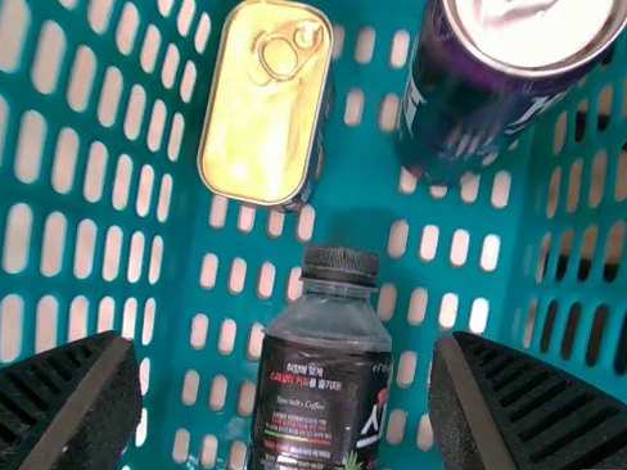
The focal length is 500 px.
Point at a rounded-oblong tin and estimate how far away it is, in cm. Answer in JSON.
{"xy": [257, 135], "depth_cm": 25.0}
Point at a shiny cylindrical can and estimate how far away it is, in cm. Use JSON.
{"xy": [460, 122], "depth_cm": 18.7}
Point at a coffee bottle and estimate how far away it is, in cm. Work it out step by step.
Pixel: (316, 443)
Opposite edges: (255, 406), (381, 423)
Size in pixels = sqrt((381 - 255)^2 + (423 - 406)^2) = 127 px
Actual size: about 6.1 cm
Distance from the camera = focal length * actual size / size in pixels = 500 * 6.1 / 127 = 24.0 cm
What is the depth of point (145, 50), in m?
0.24
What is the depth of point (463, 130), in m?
0.19
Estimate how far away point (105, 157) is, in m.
0.22
